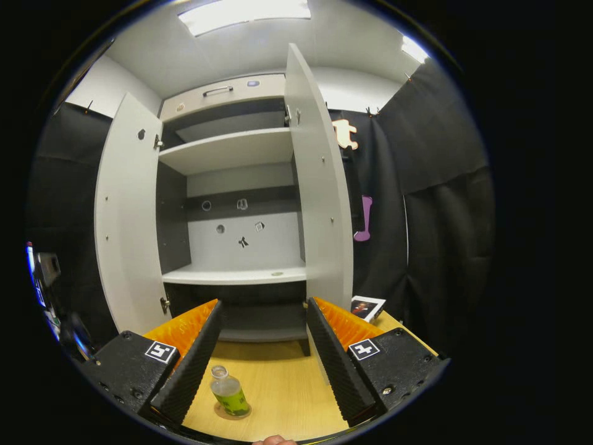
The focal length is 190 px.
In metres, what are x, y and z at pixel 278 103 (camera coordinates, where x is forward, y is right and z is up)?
(0.541, -0.034, 0.500)

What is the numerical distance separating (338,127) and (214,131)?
76.4 centimetres

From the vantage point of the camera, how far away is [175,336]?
0.231 ft

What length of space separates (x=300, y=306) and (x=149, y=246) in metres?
0.60

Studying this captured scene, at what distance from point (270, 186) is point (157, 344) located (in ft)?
2.54

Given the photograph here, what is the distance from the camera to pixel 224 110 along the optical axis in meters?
0.54

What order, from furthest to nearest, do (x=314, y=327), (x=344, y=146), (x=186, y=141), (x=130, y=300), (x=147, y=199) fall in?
(x=344, y=146) → (x=186, y=141) → (x=147, y=199) → (x=130, y=300) → (x=314, y=327)

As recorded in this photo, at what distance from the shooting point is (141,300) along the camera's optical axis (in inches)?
13.99

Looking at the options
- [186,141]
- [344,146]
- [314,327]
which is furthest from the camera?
[344,146]

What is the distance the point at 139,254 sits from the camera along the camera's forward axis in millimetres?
399

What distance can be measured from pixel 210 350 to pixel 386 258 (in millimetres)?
1178

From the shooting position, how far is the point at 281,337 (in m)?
0.45

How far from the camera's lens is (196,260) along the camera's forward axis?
772 millimetres

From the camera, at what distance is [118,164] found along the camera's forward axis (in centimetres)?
29.5

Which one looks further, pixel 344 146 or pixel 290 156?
pixel 344 146

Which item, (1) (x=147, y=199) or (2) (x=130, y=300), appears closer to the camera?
(2) (x=130, y=300)

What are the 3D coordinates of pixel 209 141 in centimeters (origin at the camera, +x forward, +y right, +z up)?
(48.9, -25.5, 30.1)

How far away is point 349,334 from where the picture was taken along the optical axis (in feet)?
0.29

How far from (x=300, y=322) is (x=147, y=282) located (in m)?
0.53

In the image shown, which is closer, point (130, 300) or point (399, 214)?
point (130, 300)

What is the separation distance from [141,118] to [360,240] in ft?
4.03

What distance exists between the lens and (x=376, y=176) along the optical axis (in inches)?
41.42

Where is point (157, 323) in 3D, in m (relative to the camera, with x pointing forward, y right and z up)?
(0.388, -0.439, -0.376)
